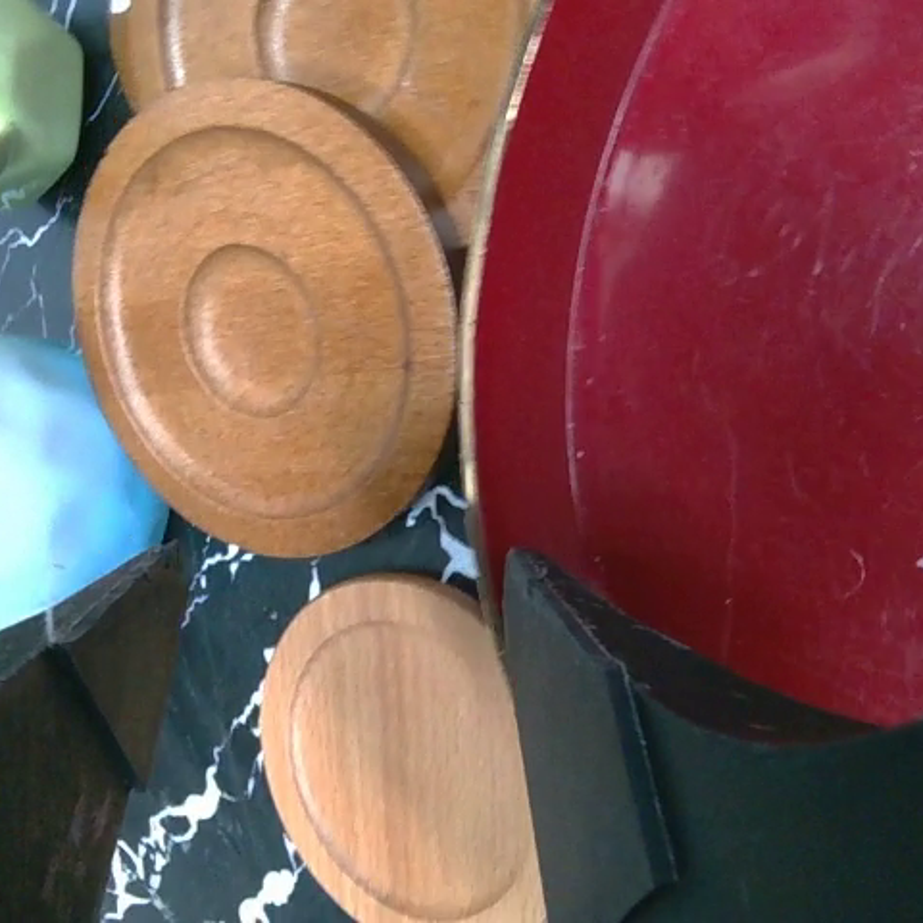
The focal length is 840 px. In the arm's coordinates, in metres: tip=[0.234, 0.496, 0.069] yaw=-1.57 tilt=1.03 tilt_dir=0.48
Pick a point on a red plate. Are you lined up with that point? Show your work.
Red plate: pixel (812, 322)
Spot straight below the gripper: (470, 546)
Error right in the image ≈ 0.070 m
Error up in the image ≈ 0.042 m
Image right, in the arm's axes = (cos(yaw), sin(yaw)) = (cos(-1.57), sin(-1.57)) = (0.001, -1.000)
Image up, in the arm's axes = (-sin(yaw), cos(yaw)) = (1.000, 0.001)
Move = error right × image right + error up × image up = 0.070 × (0.001, -1.000) + 0.042 × (1.000, 0.001) = (0.042, -0.070) m
Target = tip + move = (0.234, 0.496) + (0.042, -0.070) = (0.276, 0.426) m
Distance to move = √(0.042² + (-0.070)²) = 0.082 m
Lined up (within 0.02 m)? 0.082 ≥ 0.02, so no
